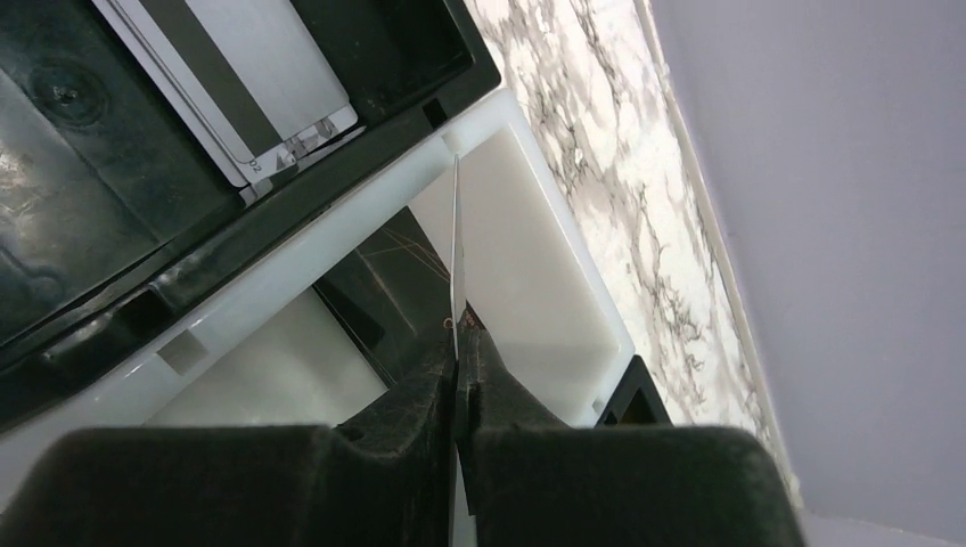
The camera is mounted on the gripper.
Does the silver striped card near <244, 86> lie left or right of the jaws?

Left

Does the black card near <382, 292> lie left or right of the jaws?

Left

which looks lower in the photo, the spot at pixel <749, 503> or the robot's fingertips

The spot at pixel <749, 503>

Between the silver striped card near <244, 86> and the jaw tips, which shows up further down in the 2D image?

The jaw tips

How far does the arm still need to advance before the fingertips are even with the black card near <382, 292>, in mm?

46 mm

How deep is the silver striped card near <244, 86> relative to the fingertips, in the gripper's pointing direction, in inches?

3.0 in

